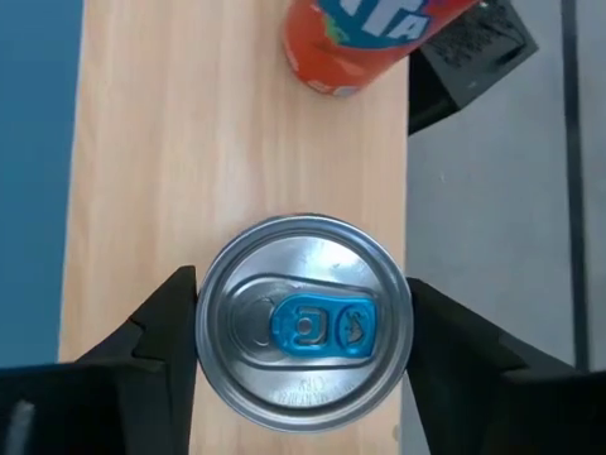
Query: Report the depth value at the blue can at (303, 327). Answer in millimeters. A rough figure will do. Number only.
Result: 90
Query: Could you check if the spot at (47, 62) is closer to the camera than 180 mm?
Result: Nope
Query: what is distance between the spot at (381, 62) and the blue can at (303, 327)
Answer in millimeters. A rough figure will do. Number only.
Result: 158
Query: Can you tell how far the spot at (9, 108) is from the camera, in millimeters? A rough figure will do. Number only.
Result: 316
Query: Does the camera see the spot at (587, 195) from a shorter distance than the spot at (514, 430)?
Result: Nope
Query: farther from camera: the spot at (381, 62) than the spot at (330, 303)?
Result: Yep
Query: What distance is the spot at (354, 90) from the camera at, in millimeters? A rough figure will do. Number only.
Result: 236
